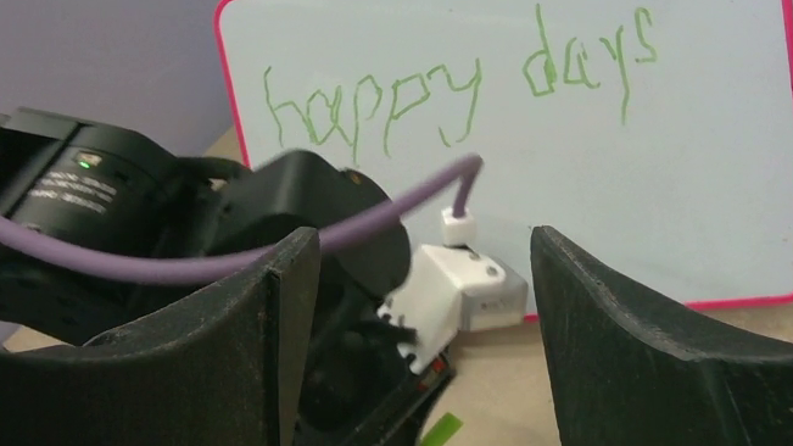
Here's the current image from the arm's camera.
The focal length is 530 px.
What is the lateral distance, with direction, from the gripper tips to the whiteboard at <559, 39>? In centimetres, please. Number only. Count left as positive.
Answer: -9.1
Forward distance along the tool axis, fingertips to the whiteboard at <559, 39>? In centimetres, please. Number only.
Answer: 22.8
